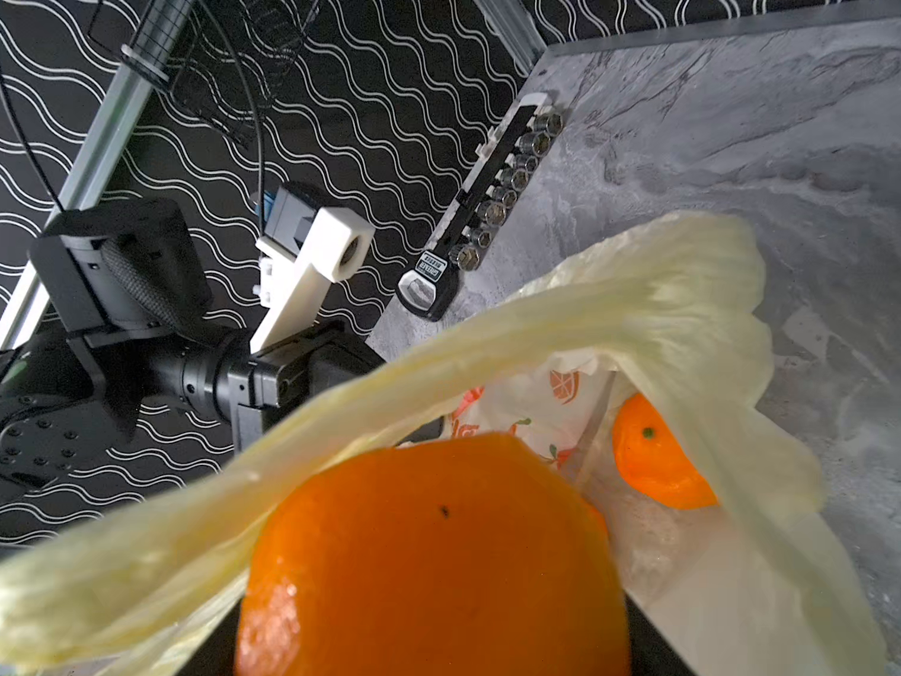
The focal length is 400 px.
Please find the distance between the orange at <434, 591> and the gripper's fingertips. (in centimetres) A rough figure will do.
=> 4 centimetres.
